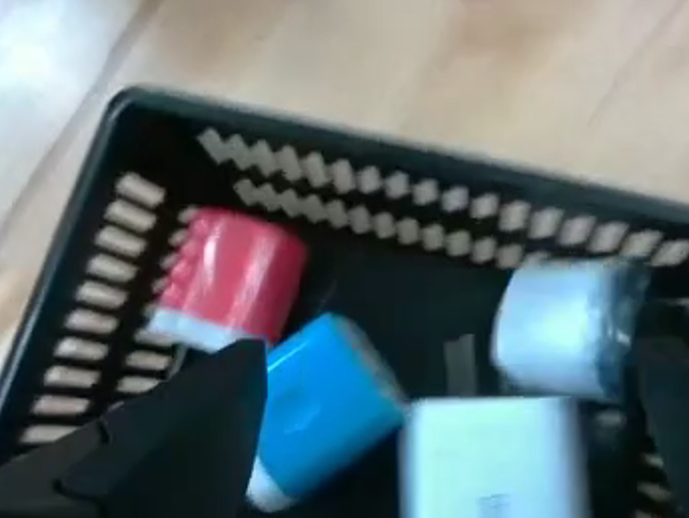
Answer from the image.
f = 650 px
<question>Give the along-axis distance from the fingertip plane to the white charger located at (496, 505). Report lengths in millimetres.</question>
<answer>That'd be 15 millimetres.</answer>
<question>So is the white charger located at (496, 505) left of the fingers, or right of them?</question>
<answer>Easy: right.</answer>
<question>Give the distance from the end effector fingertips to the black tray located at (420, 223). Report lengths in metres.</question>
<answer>Roughly 0.060 metres.</answer>
